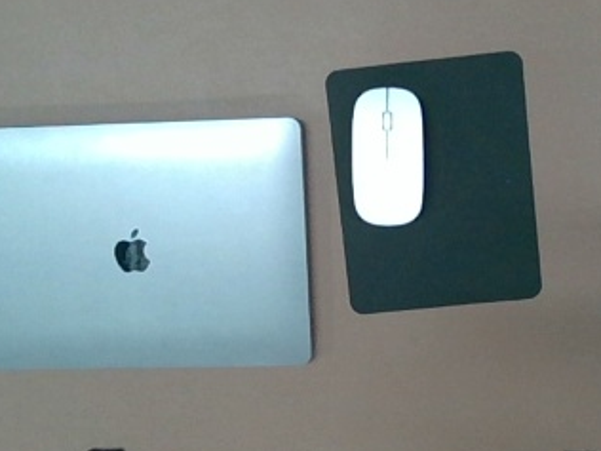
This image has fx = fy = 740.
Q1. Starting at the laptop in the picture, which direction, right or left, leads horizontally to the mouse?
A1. right

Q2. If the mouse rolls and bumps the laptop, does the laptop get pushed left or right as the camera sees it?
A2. left

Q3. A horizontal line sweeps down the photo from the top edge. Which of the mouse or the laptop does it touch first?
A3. the mouse

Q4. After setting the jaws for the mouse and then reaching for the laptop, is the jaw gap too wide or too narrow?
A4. too narrow

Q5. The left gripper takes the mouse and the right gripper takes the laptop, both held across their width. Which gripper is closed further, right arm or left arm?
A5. left arm

